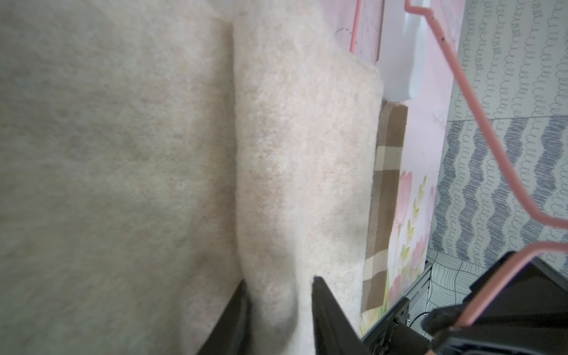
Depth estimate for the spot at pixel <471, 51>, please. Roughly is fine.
0.54 m

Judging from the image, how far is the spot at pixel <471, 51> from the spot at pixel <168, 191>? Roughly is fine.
0.78 m

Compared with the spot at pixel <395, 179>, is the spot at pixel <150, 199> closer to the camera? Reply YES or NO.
YES

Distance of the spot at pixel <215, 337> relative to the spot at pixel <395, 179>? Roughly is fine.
0.31 m

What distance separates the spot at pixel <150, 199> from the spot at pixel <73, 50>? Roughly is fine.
0.06 m

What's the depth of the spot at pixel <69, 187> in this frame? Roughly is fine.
0.07 m

